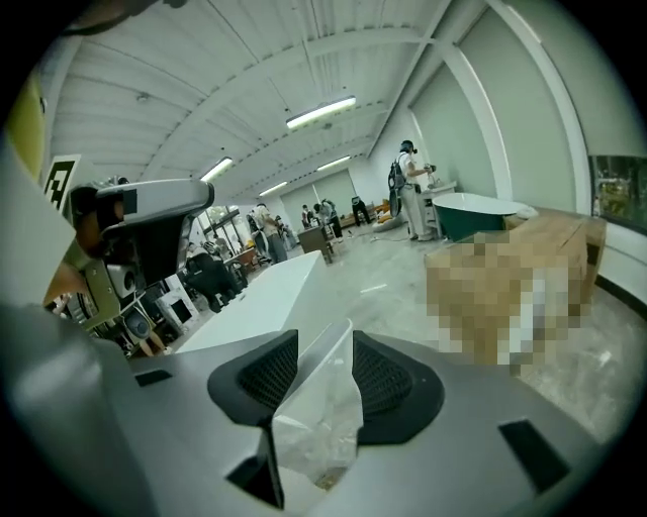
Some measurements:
Taking pixel (x=296, y=271) as the reference, pixel (x=409, y=238) is farther away by 1.2 metres.
Of pixel (x=408, y=187) and pixel (x=417, y=307), nearest the camera position is pixel (x=417, y=307).
Measured from the camera, pixel (x=343, y=277) is 2.1 metres away.
The distance from the camera to pixel (x=342, y=165) comes out to 4.6 metres.
As far as I can tell, pixel (x=264, y=130) is 2.3 metres from the camera.
